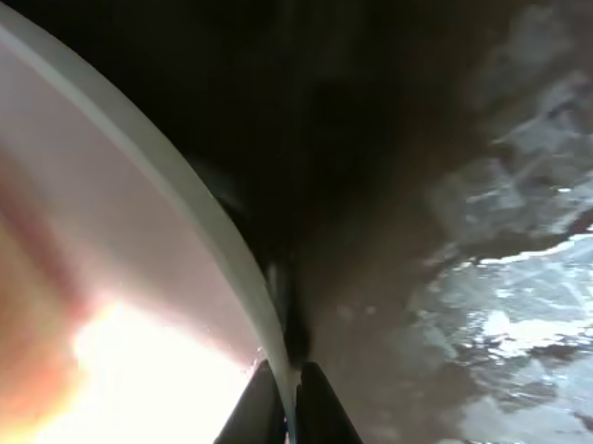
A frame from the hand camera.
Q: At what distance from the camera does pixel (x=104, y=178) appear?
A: about 8.9 centimeters
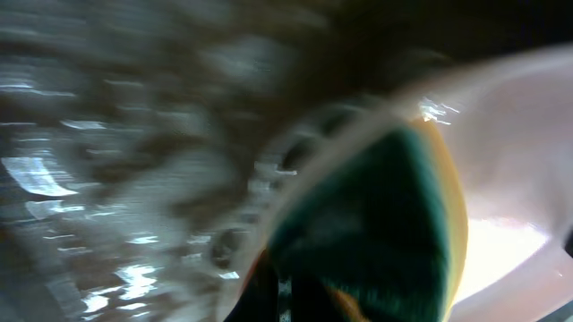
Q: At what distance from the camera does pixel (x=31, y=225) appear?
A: about 7.9 centimeters
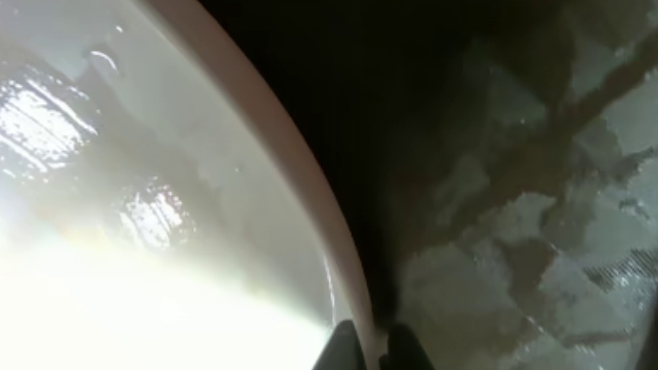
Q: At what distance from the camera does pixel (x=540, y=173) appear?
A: about 7.6 centimeters
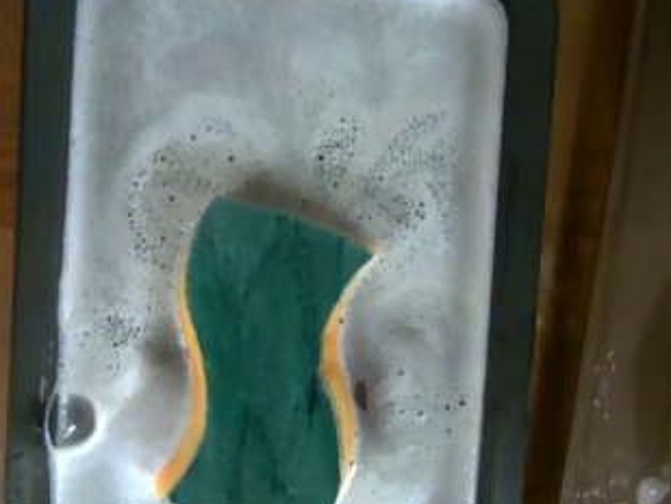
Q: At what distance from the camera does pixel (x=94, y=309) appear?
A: about 28.2 centimeters
